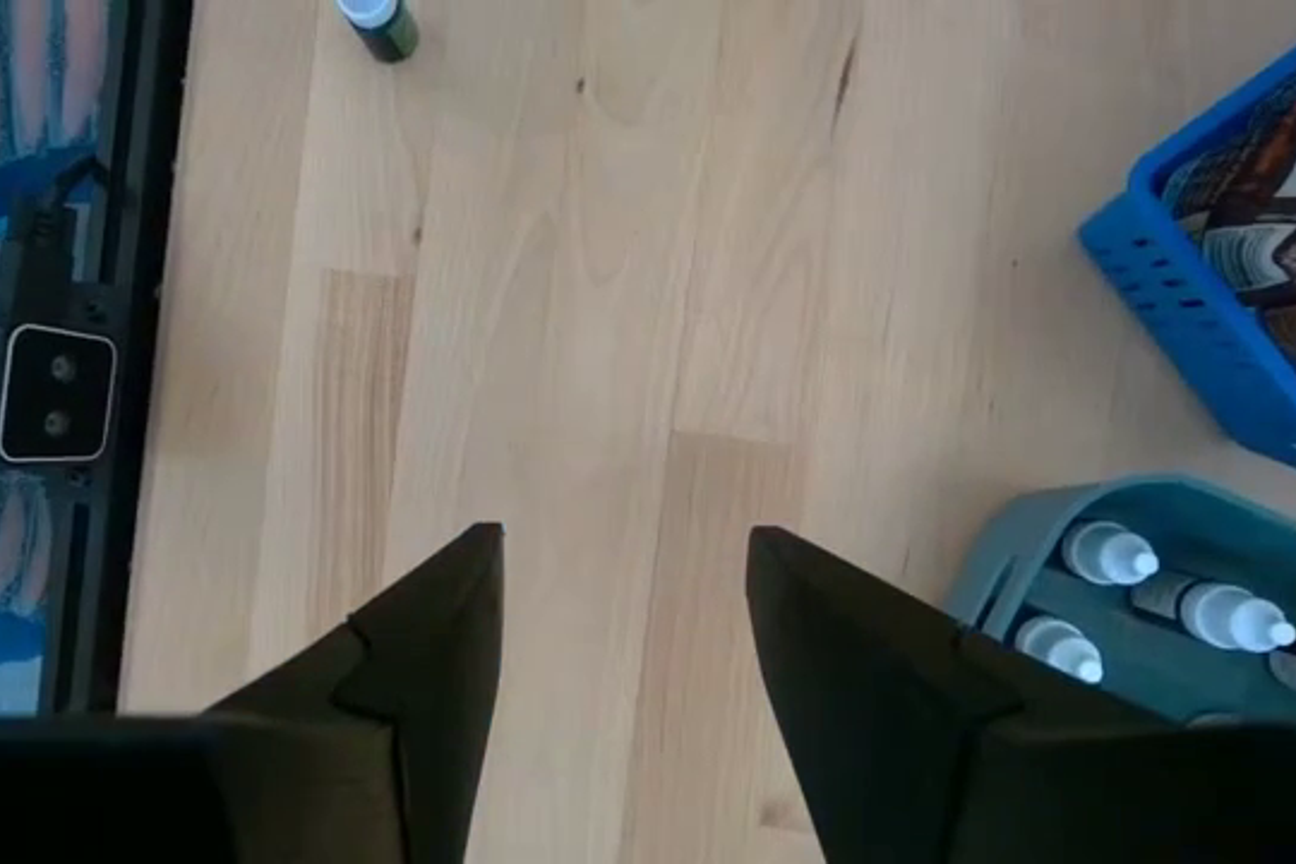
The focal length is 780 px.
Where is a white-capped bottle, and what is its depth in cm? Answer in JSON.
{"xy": [1110, 555], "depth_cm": 21.4}
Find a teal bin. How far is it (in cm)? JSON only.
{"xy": [1222, 538], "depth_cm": 21.7}
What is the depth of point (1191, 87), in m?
0.250
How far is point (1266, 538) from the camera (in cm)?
20.6
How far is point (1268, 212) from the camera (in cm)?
20.2
